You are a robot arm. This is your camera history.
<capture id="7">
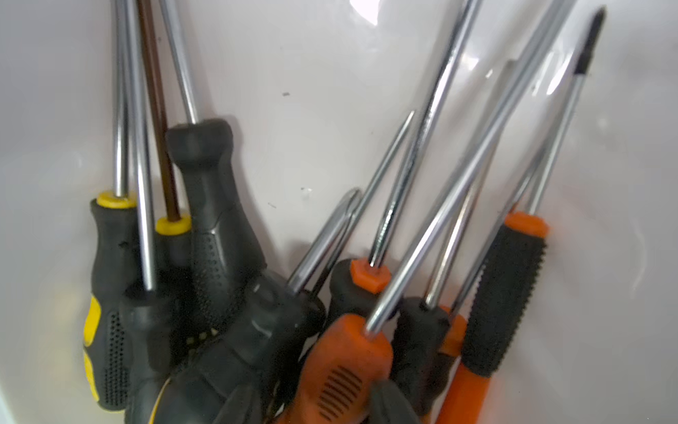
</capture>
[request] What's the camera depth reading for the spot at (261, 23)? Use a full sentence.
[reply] The depth of the spot at (261, 23) is 100 millimetres.
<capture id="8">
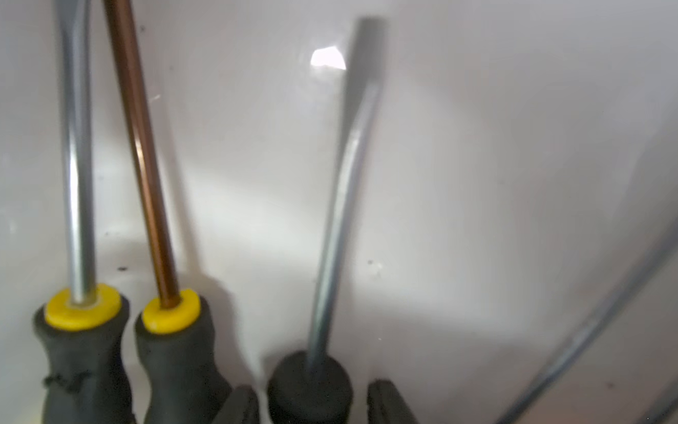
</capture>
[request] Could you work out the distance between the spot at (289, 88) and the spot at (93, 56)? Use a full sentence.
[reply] The actual distance between the spot at (289, 88) and the spot at (93, 56) is close to 40 millimetres.
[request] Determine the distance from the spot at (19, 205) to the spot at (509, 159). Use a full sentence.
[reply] The spot at (19, 205) and the spot at (509, 159) sit about 99 millimetres from each other.
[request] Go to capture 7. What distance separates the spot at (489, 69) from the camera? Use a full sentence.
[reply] Relative to the camera, the spot at (489, 69) sits at a depth of 96 millimetres.
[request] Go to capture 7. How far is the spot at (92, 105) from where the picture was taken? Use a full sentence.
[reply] The distance between the lens and the spot at (92, 105) is 100 millimetres.
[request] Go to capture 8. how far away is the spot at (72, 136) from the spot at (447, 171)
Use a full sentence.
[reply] The straight-line distance between the spot at (447, 171) and the spot at (72, 136) is 76 millimetres.
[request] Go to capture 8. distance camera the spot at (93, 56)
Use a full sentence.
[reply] In camera coordinates, the spot at (93, 56) has a depth of 65 millimetres.
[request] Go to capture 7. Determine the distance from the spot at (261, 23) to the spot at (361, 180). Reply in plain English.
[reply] Straight-line distance, the spot at (261, 23) to the spot at (361, 180): 54 millimetres.
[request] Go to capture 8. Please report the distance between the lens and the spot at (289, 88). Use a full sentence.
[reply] From the lens, the spot at (289, 88) is about 68 millimetres away.
